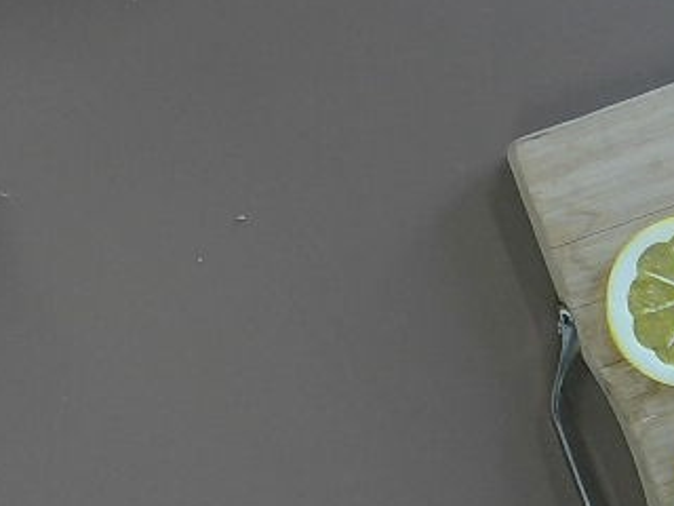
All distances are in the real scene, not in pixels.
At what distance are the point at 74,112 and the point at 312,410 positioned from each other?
14.3cm

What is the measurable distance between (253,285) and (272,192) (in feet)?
0.12

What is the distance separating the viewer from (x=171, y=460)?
1.186 ft

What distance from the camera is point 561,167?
0.34 m

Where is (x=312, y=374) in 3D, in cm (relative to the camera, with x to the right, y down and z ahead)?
(-0.9, 4.5, 36.2)

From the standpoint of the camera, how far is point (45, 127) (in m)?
0.37

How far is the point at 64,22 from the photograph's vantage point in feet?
1.20

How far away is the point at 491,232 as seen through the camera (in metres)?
0.36

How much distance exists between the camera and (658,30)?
363 mm

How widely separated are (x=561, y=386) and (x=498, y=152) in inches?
3.46

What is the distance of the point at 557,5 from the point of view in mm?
364

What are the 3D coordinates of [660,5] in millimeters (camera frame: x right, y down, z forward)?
(118, -91, 364)

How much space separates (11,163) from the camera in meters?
0.36

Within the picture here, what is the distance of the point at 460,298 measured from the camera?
36.2 cm

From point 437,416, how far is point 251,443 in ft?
0.23

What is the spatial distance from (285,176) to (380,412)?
9.4 centimetres

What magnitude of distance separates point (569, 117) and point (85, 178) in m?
0.18

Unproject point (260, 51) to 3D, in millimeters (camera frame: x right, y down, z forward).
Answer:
(-29, -75, 366)
